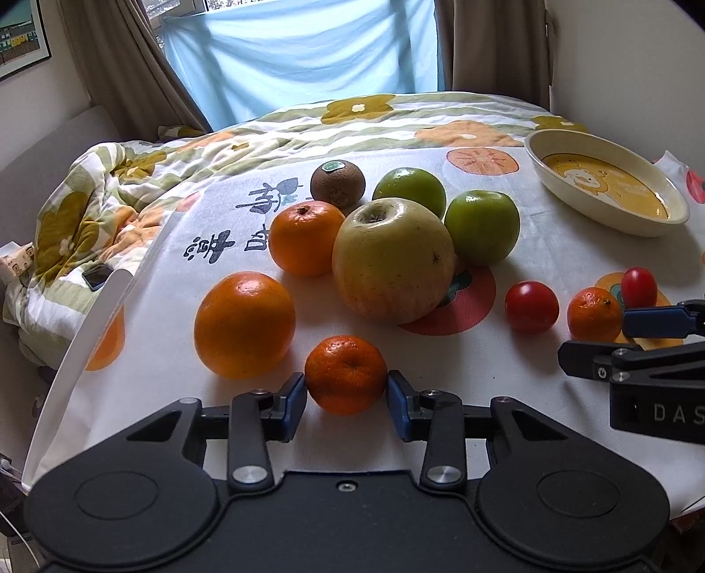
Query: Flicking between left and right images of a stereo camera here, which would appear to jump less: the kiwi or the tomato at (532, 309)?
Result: the kiwi
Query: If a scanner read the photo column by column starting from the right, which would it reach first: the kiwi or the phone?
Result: the kiwi
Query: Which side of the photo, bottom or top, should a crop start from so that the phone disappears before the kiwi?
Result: bottom
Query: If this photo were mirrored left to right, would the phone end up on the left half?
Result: no
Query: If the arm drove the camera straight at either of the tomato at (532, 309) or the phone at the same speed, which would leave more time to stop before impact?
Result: the phone
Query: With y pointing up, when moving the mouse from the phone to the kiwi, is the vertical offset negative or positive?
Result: positive
